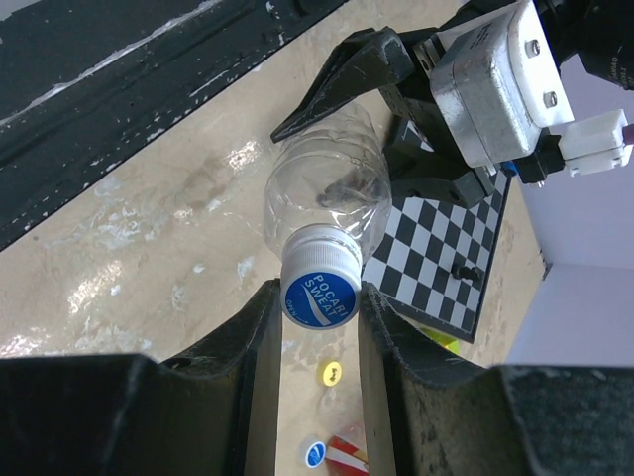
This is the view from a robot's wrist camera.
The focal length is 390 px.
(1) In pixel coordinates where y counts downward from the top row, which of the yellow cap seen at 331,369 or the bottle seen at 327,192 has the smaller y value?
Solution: the bottle
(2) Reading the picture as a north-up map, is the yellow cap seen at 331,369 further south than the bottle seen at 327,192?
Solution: yes
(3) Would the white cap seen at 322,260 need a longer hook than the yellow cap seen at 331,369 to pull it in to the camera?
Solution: no
